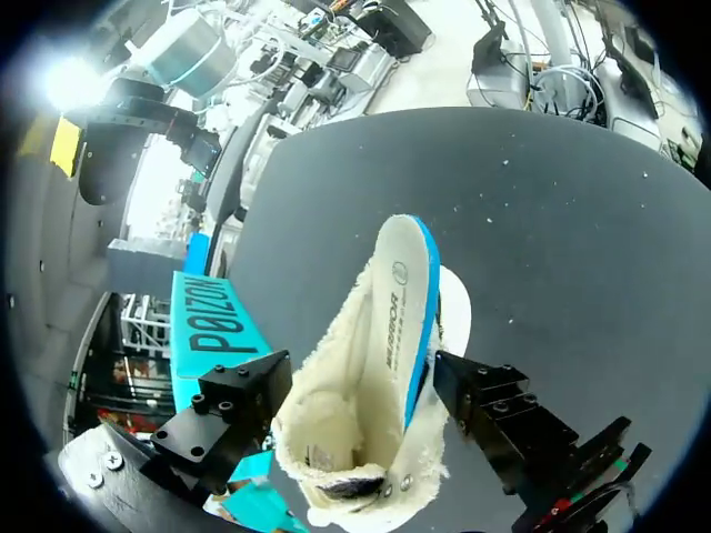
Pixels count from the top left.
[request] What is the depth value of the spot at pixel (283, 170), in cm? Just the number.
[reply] 42.6
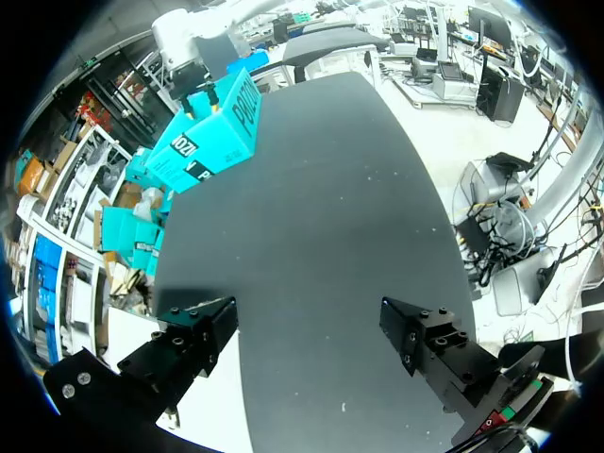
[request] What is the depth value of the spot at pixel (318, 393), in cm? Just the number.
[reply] 22.1
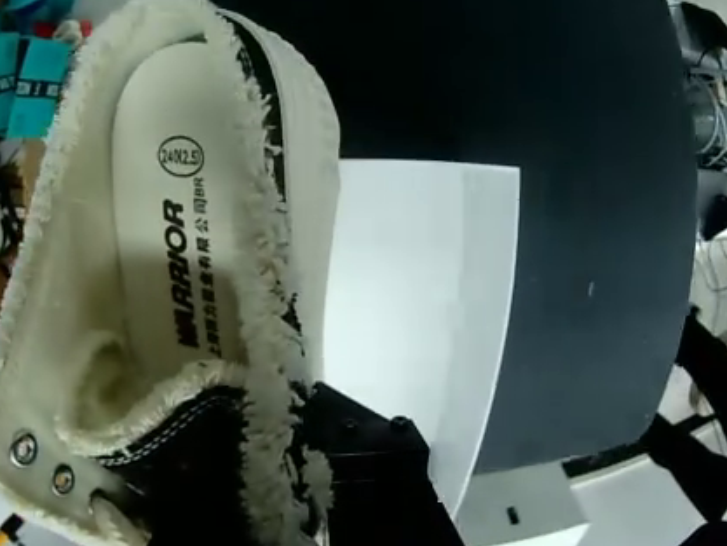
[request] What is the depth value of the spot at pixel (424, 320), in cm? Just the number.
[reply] 37.8
